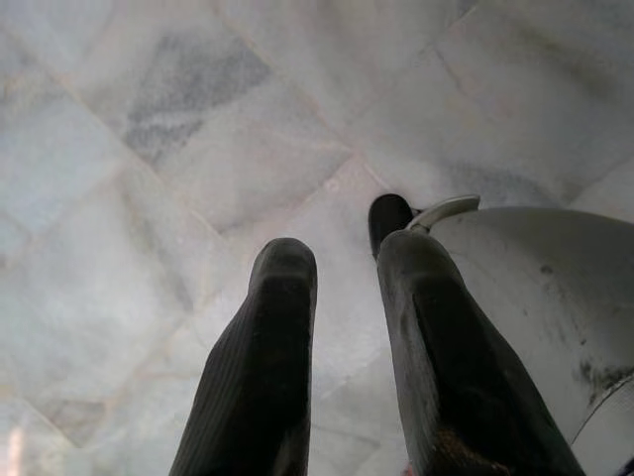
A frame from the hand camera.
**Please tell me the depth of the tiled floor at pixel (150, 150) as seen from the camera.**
66.5 centimetres

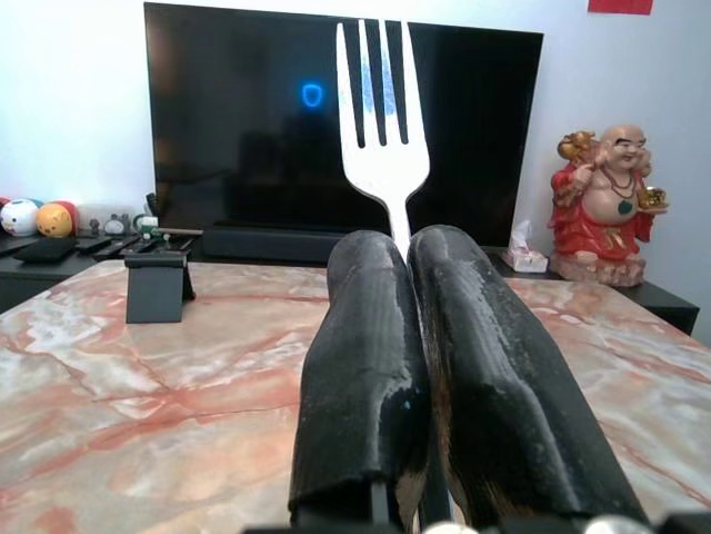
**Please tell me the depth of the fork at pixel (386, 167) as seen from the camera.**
12.2 centimetres

